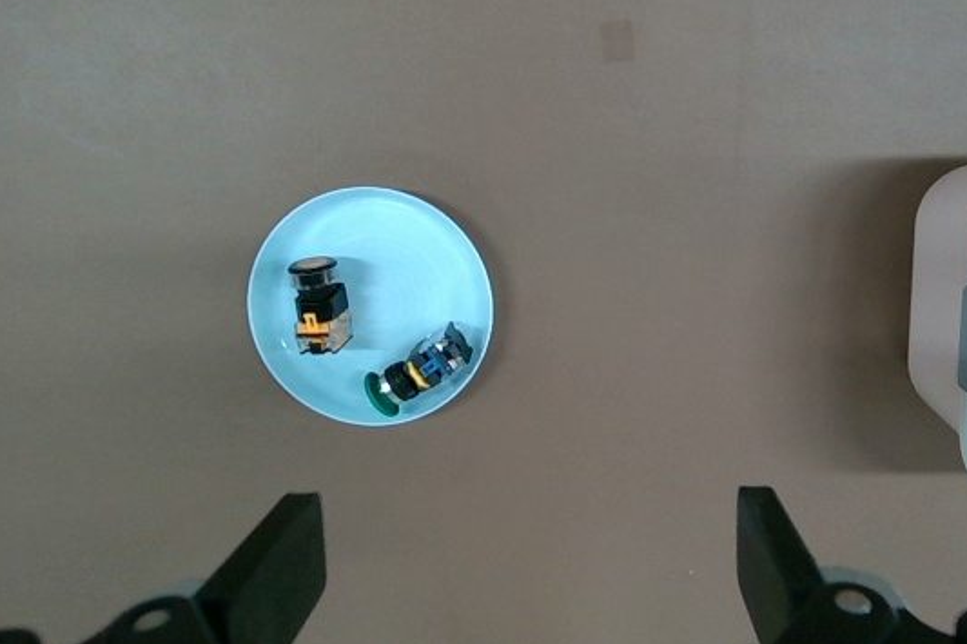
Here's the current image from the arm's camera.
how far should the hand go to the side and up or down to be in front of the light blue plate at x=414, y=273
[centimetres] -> left 11.7 cm, then up 0.3 cm
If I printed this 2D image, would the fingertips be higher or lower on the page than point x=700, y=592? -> higher
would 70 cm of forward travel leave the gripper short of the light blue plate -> no
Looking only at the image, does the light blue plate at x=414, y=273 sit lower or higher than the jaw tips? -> higher
